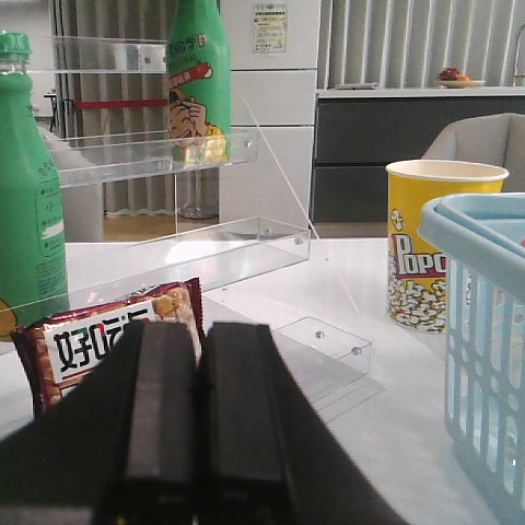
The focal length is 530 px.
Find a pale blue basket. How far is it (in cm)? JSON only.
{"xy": [494, 329], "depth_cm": 32.8}
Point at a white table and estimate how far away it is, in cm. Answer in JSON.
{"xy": [374, 383], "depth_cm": 50.4}
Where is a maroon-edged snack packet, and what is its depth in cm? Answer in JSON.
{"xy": [77, 341], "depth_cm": 34.8}
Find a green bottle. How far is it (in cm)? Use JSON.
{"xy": [8, 186], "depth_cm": 34.4}
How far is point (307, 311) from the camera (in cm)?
66.5
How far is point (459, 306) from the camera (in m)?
0.372
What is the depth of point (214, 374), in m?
0.088
